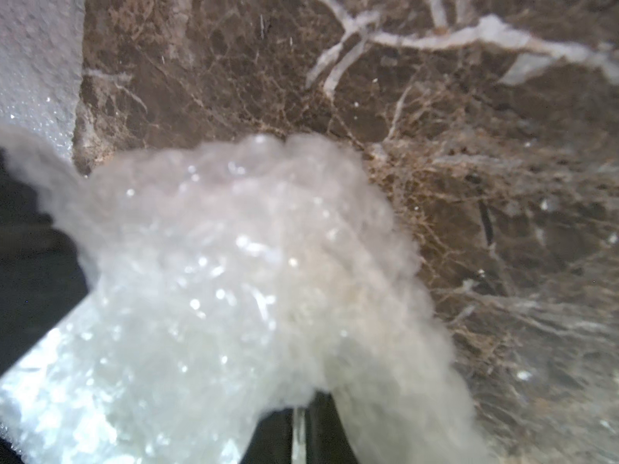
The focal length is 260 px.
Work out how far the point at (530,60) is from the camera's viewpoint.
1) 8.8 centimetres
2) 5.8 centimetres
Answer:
1
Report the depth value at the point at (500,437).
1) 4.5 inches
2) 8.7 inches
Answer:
1
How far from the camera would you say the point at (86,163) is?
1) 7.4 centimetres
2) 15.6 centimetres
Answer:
2
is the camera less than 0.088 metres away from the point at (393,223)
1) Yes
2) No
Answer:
2
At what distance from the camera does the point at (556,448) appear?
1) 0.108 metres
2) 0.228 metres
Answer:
1
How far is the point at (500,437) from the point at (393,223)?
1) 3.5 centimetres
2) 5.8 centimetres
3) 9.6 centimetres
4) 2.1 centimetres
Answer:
3
